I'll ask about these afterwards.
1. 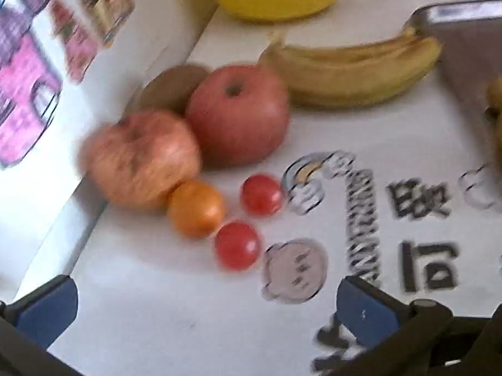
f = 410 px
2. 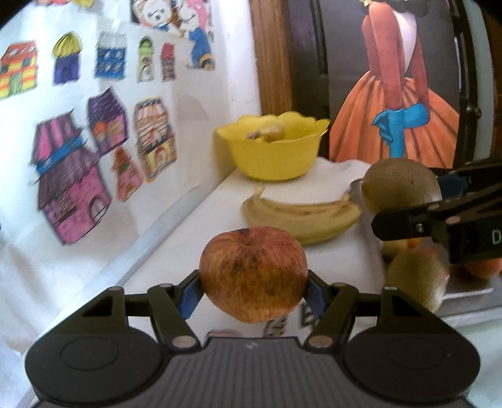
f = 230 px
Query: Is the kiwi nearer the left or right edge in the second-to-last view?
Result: Left.
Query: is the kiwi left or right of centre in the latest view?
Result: Right.
